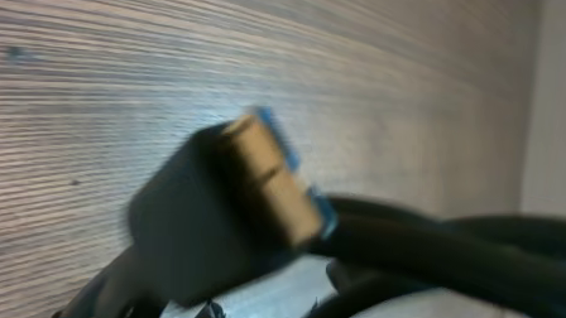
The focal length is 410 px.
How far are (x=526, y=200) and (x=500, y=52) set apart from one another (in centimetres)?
34.3

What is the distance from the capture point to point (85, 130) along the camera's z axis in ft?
0.506

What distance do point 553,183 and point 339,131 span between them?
639 mm

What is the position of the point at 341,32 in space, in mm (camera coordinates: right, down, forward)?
(39, -84, 278)

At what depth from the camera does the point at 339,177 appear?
292 mm

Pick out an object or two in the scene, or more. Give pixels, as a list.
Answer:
- black plug (197, 223)

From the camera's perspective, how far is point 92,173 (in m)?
0.158

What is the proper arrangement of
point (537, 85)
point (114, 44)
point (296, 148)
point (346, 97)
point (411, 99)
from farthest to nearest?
point (537, 85) → point (411, 99) → point (346, 97) → point (296, 148) → point (114, 44)

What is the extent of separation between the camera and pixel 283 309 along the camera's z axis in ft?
0.843

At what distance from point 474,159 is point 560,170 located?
12.83 inches

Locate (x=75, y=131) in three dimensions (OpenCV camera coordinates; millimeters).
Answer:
(-78, -10, 152)

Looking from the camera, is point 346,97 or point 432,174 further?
point 432,174

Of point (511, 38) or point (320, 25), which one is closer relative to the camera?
point (320, 25)

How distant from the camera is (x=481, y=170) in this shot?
1.817 ft

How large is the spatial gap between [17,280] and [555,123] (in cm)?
83.3

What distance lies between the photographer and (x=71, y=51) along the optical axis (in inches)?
5.85

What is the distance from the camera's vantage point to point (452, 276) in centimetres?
6.5

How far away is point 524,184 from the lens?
77.1cm
